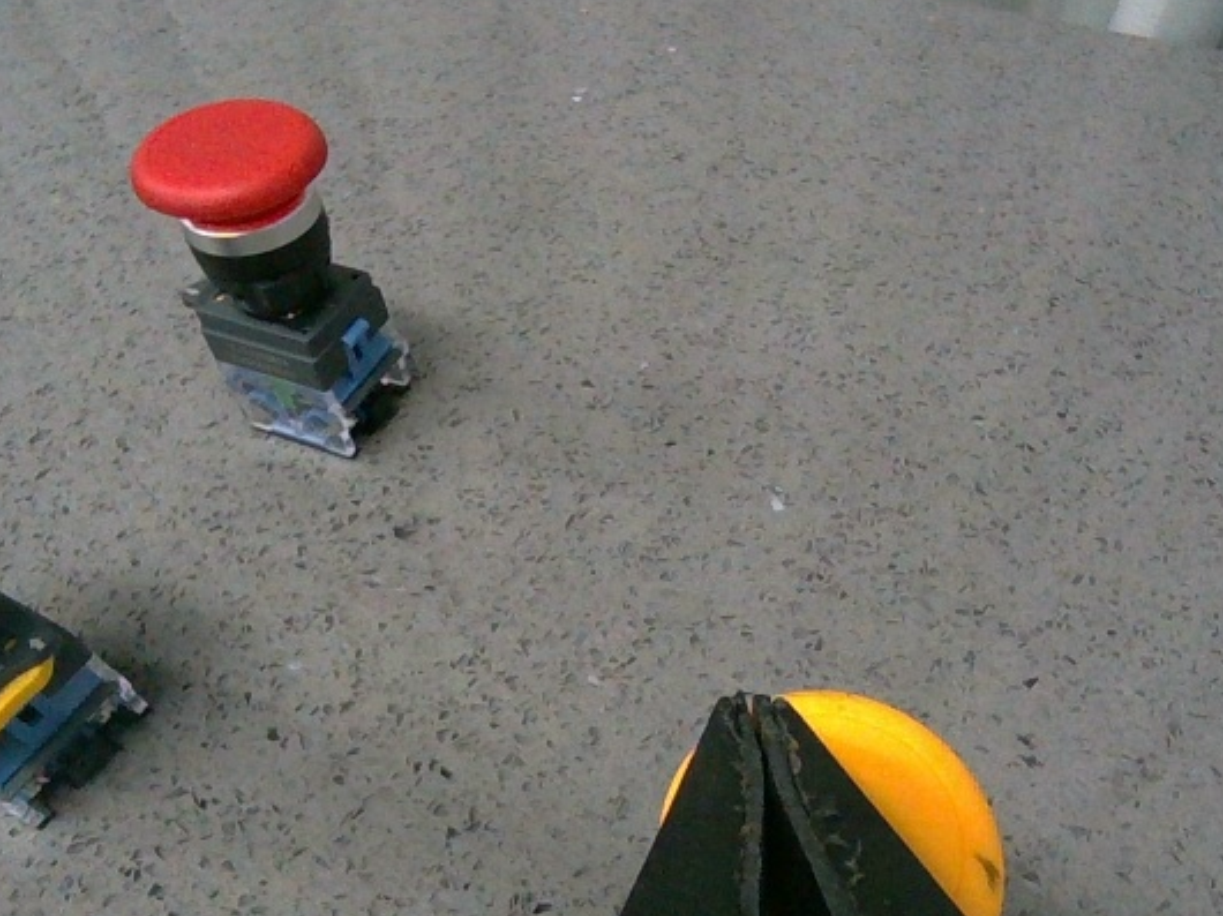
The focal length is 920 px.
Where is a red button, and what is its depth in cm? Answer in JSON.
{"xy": [224, 164], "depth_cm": 18.2}
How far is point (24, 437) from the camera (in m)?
0.24
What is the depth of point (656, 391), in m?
0.25
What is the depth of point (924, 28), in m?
0.38
